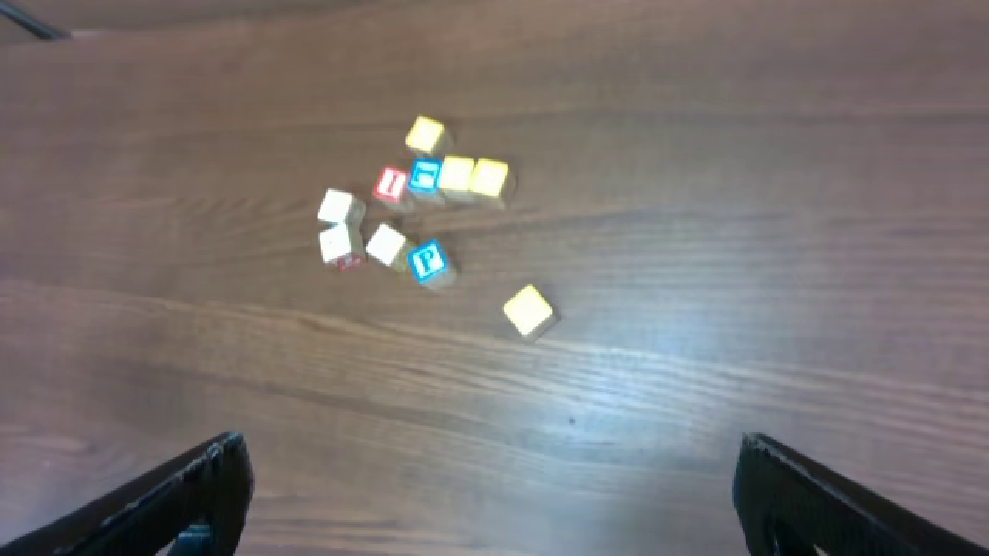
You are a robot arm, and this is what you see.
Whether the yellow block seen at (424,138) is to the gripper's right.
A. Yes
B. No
B
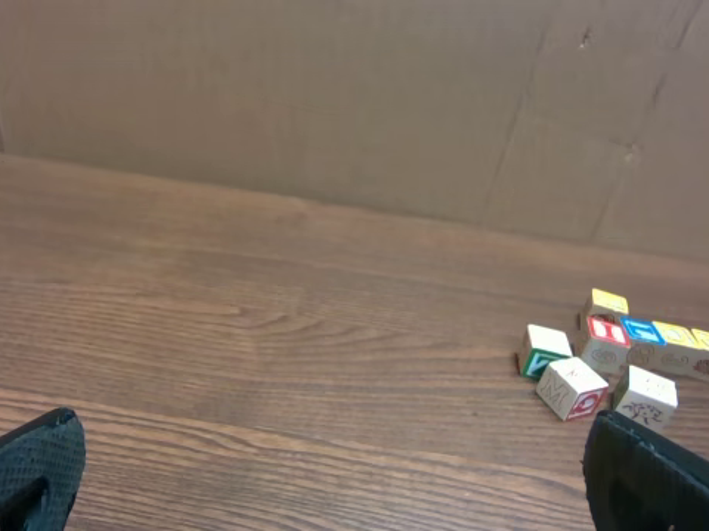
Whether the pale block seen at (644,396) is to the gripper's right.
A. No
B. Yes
B
